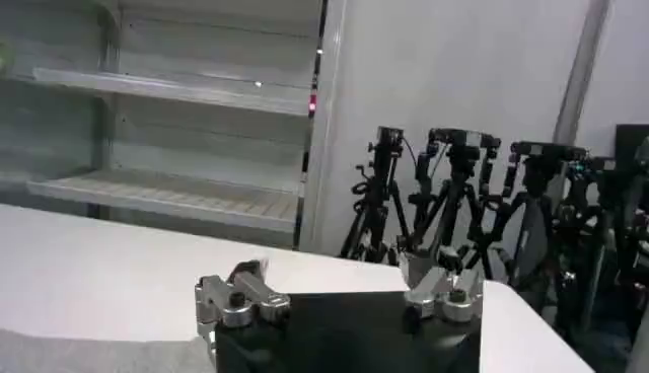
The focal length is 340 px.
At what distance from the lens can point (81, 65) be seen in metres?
1.263

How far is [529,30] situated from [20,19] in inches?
73.09

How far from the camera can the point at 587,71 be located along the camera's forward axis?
1449mm

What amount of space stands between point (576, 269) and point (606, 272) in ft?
0.288

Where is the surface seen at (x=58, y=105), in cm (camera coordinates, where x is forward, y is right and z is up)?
(119.0, -97.0, 31.1)

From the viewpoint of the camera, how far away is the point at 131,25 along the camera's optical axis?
4.472 ft

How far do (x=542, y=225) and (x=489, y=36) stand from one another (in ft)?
2.760

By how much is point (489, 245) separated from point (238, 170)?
1.031m

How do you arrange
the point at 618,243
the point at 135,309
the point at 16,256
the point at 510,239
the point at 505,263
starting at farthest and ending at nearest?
the point at 510,239 → the point at 505,263 → the point at 618,243 → the point at 16,256 → the point at 135,309

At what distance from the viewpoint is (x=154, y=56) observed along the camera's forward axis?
138.0 cm

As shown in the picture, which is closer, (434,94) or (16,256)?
(16,256)

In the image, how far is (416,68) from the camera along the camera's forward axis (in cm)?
146.9

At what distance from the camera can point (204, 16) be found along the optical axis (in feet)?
4.392

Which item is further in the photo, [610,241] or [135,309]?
[610,241]

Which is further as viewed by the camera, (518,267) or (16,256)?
(518,267)

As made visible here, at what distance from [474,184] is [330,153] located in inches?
24.39

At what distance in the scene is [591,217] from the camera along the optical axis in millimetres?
1089

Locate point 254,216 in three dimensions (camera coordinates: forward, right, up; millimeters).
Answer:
(1056, -235, -74)

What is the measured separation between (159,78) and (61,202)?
623 mm

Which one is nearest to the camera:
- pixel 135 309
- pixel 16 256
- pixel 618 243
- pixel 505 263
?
pixel 135 309

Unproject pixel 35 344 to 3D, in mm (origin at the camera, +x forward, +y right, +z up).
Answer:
(337, -297, -153)

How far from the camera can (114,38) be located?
136.1cm

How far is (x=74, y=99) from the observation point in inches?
49.52
